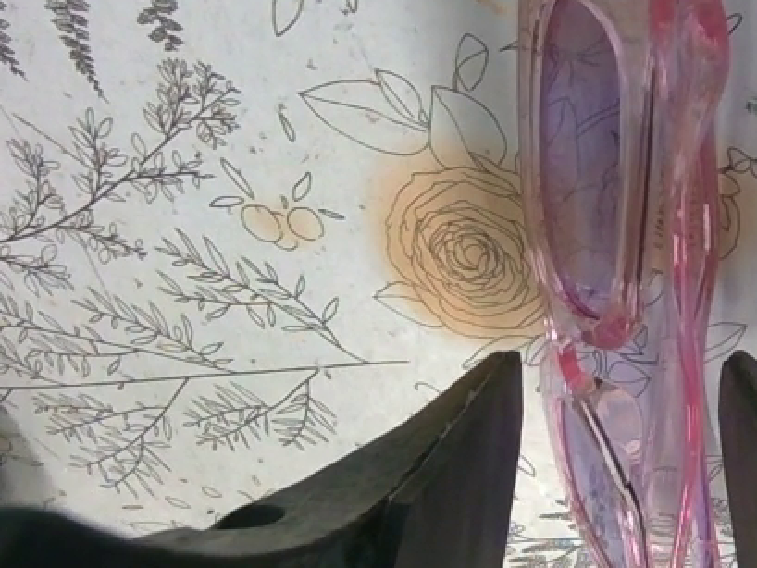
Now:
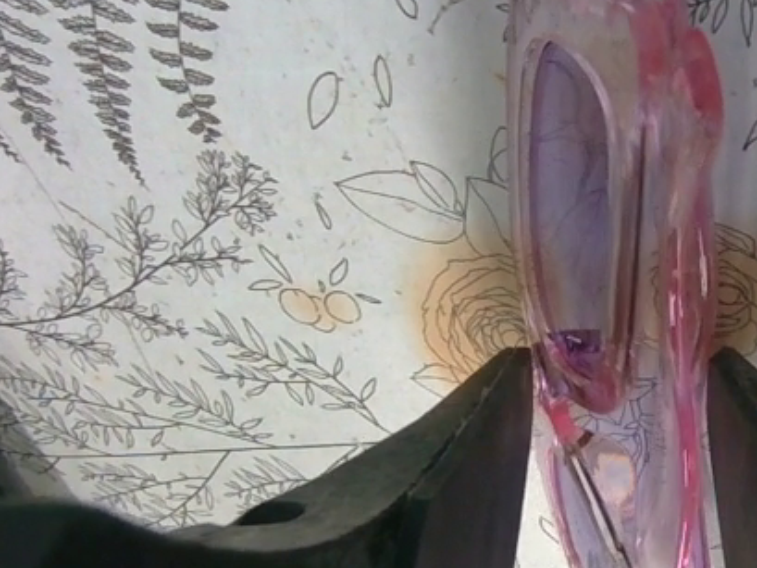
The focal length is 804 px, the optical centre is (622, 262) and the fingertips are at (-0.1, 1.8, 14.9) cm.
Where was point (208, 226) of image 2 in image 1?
[168, 140]
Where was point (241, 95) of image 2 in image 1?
[204, 0]
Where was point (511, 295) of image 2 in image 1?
[475, 208]
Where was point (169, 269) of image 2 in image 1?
[128, 185]
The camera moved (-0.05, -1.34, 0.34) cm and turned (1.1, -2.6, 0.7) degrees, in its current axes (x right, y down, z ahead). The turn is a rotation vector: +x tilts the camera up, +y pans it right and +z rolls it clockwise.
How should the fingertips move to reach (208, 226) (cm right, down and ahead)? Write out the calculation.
In image 1: (168, 140)
Lens distortion: small
Corrected for the turn = (168, 140) rotated by (-1.1, 2.6, -0.7) degrees = (215, 164)
Shift in y = 164 − 226 = -62 px
Pixels from centre = 164 − 262 = -98 px
Depth = (focal length × move down − pixels from centre × move ahead) ÷ shift = (804 × (-1.34) − (-98) × 0.34) ÷ (-62) = (-1077.36 − (-33.32)) ÷ (-62) = -1044.04 ÷ (-62) = 16.8 cm
Right of the camera = (x − centre x) × depth ÷ focal length = (208 − 622) × 16.8 ÷ 804 = -8.7 cm
Down from the camera = (y − centre y) × depth ÷ focal length = (226 − 262) × 16.8 ÷ 804 = -0.8 cm
Offset = (right, down, depth) − fingertips = (-8.7, -0.8, 16.8) − (-0.1, 1.8, 14.9) = (-8.6, -2.6, 1.9) cm
Between the fingers? no
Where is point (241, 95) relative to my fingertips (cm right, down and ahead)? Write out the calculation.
In image 1: (204, 0)
Lens distortion: small
Corrected for the turn = (204, 0) rotated by (-1.1, 2.6, -0.7) degrees = (249, 27)
Shift in y = 27 − 95 = -68 px
Pixels from centre = 27 − 262 = -235 px
Depth = (focal length × move down − pixels from centre × move ahead) ÷ shift = (804 × (-1.34) − (-235) × 0.34) ÷ (-68) = (-1077.36 − (-79.9)) ÷ (-68) = -997.46 ÷ (-68) = 14.7 cm
Right of the camera = (x − centre x) × depth ÷ focal length = (241 − 622) × 14.7 ÷ 804 = -7.0 cm
Down from the camera = (y − centre y) × depth ÷ focal length = (95 − 262) × 14.7 ÷ 804 = -3.1 cm
Offset = (right, down, depth) − fingertips = (-7.0, -3.1, 14.7) − (-0.1, 1.8, 14.9) = (-6.9, -4.9, -0.2) cm
Between the fingers? no
